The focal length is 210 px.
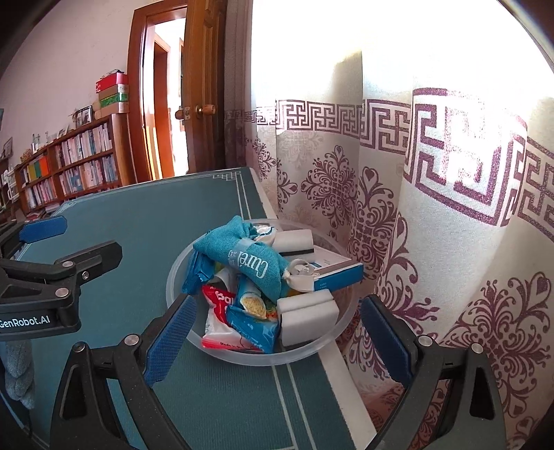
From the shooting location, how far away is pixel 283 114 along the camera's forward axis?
0.935 ft

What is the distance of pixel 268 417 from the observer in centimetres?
13.5

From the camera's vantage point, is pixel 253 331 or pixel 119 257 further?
pixel 253 331

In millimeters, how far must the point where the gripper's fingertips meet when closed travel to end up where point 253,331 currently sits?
71

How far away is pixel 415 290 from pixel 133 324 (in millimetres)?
285

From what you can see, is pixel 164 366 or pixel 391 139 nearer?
pixel 164 366

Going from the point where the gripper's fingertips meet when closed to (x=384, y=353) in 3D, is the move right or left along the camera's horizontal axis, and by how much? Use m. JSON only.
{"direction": "right", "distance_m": 0.046}

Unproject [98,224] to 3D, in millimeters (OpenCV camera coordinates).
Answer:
(-444, -26, 394)

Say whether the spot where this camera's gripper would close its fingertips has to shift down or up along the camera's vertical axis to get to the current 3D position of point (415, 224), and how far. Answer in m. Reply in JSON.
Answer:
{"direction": "up", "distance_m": 0.042}

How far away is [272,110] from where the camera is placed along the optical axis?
444 mm

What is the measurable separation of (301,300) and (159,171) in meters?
1.904

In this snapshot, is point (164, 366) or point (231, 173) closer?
point (164, 366)

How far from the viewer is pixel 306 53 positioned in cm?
24.8

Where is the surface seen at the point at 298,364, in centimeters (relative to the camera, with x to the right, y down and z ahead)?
(2.1, 12.7, 18.1)

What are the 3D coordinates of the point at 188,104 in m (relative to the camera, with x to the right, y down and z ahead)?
(-0.360, -0.532, 0.694)

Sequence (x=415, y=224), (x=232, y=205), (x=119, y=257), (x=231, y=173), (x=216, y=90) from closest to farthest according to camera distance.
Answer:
(x=415, y=224) → (x=119, y=257) → (x=232, y=205) → (x=231, y=173) → (x=216, y=90)

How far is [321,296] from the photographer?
182 millimetres

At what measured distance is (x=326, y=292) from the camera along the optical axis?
0.185 m

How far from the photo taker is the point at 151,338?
68 mm

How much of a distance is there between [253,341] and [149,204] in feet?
1.495

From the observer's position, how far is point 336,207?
0.368 metres

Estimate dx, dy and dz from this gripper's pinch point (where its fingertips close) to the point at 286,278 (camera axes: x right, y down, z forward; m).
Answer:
(0.007, 0.002, 0.060)

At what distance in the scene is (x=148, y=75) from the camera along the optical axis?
111.4 cm

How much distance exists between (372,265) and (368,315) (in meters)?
0.159

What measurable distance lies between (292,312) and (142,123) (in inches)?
68.75

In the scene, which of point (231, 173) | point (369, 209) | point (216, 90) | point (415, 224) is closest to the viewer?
point (415, 224)

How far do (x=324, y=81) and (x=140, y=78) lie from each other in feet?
5.390
